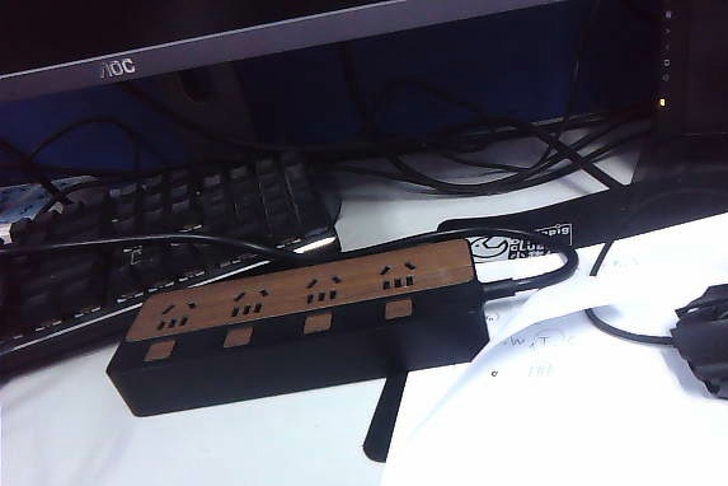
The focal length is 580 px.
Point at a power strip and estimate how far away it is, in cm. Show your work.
Location: (394, 312)
Endpoints: (109, 366), (483, 296)
Size in pixels = sqrt((483 - 109)^2 + (366 - 296)^2) = 380 px
Physical size ≈ 19.5 cm
Depth = focal length * physical size / size in pixels = 580 * 19.5 / 380 = 29.8 cm
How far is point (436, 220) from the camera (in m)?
0.421
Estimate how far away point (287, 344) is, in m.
0.287
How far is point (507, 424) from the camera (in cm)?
25.7
